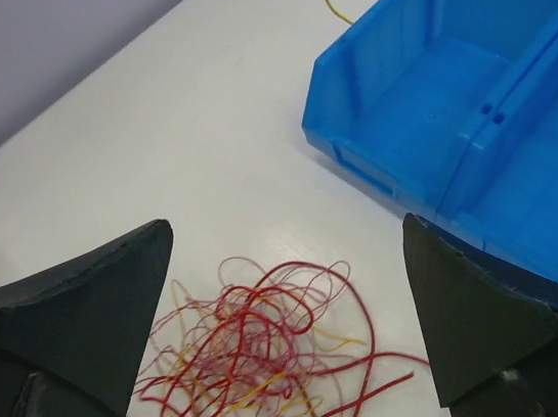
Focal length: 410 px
How should I move, left or right, to get my gripper in line with the blue bin at pixel (408,85)? Right.
Would moving the gripper 20 cm in its pointing direction leave it still before the blue bin at pixel (408,85)? True or false? true
